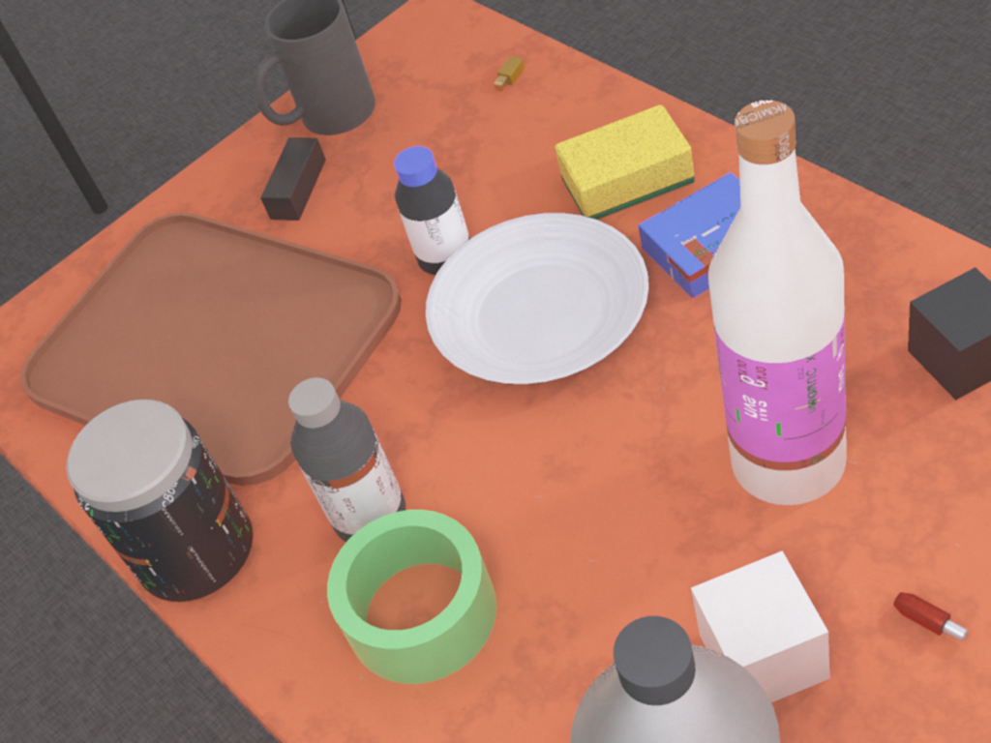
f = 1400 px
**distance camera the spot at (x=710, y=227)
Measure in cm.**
roughly 105.2cm

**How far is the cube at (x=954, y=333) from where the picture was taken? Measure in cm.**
roughly 91.6cm

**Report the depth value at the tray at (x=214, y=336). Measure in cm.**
roughly 112.0cm

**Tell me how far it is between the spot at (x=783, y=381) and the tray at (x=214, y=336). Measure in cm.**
roughly 49.5cm

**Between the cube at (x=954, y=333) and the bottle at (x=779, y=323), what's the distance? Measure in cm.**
roughly 19.6cm

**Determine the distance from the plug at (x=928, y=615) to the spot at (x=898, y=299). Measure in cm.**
roughly 26.3cm

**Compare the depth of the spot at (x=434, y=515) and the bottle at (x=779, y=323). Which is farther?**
the spot at (x=434, y=515)

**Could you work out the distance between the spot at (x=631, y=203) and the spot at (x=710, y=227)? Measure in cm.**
roughly 8.8cm

